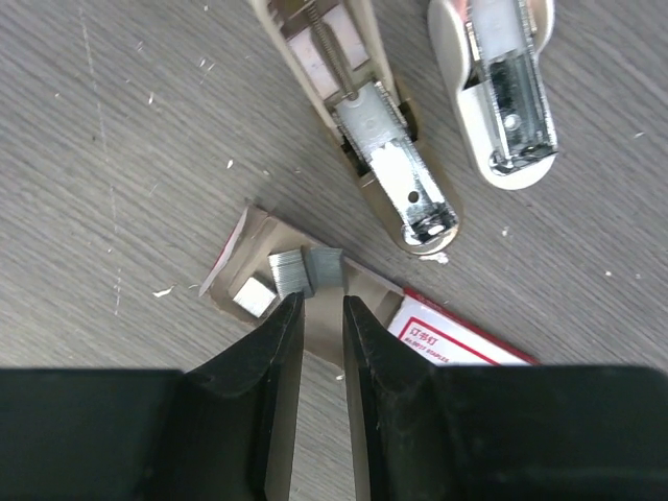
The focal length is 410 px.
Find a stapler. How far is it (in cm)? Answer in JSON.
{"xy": [328, 41], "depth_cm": 10.2}
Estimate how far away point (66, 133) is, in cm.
14.6
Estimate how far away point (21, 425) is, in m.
0.032
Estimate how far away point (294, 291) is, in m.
0.154
